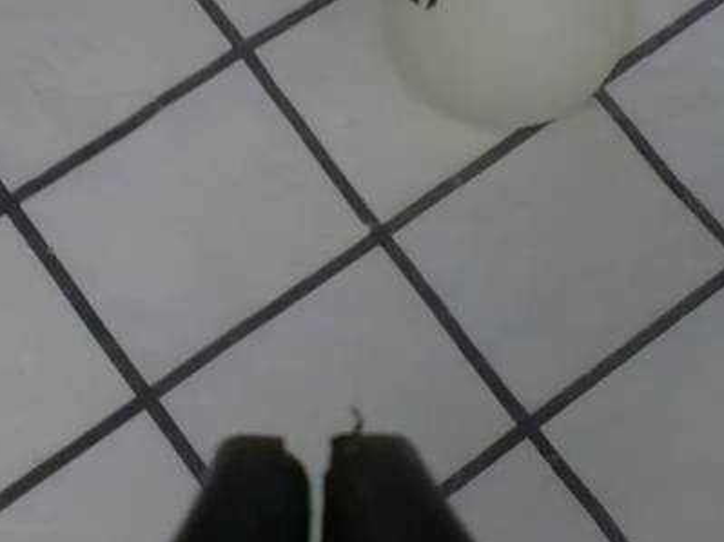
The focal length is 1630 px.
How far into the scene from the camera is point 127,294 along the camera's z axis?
26.5 centimetres

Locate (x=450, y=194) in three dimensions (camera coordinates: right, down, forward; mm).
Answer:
(15, -13, 279)

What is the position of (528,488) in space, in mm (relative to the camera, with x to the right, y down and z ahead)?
(27, 35, 268)

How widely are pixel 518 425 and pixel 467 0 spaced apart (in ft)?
0.230

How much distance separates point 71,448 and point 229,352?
0.029 metres

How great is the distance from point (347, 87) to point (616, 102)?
48 millimetres

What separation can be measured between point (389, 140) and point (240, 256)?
0.109 ft

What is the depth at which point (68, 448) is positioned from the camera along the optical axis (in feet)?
0.844

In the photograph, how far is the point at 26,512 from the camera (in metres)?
0.254

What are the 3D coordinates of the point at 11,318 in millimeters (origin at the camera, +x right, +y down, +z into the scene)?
(-56, 8, 261)

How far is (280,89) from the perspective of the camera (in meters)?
0.279

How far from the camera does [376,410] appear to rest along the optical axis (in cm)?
26.7

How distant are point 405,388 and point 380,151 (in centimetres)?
4.1

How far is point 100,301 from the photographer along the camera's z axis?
26.4 cm

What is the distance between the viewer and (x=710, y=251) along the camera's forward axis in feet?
0.931

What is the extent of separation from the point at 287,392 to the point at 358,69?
5.8 centimetres

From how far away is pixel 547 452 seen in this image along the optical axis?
0.270 metres

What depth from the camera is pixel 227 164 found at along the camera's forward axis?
273mm
